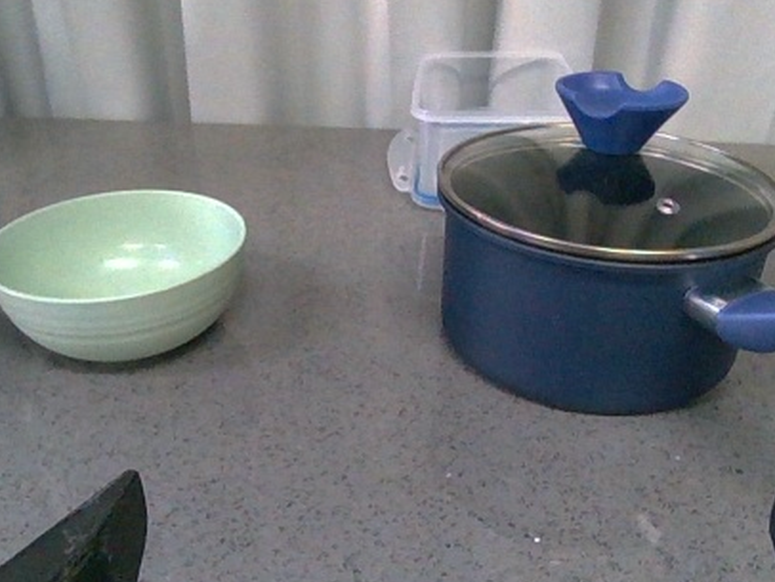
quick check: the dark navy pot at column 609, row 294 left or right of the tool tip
right
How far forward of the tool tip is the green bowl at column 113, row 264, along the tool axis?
33.7 centimeters
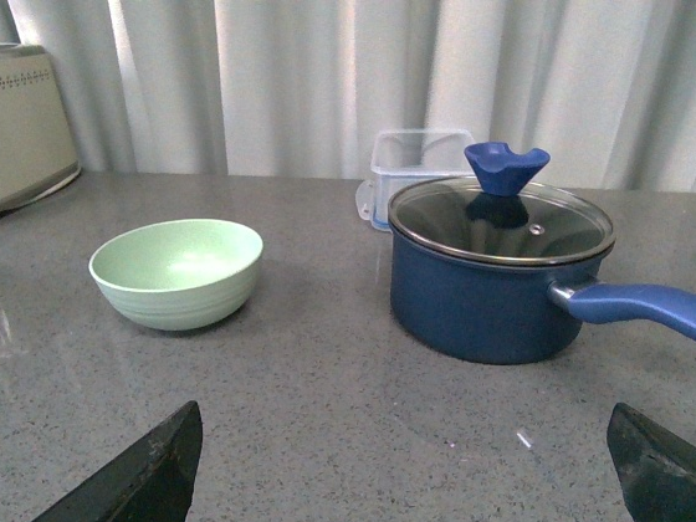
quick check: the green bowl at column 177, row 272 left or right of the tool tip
left
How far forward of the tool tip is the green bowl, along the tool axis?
33.3 centimeters
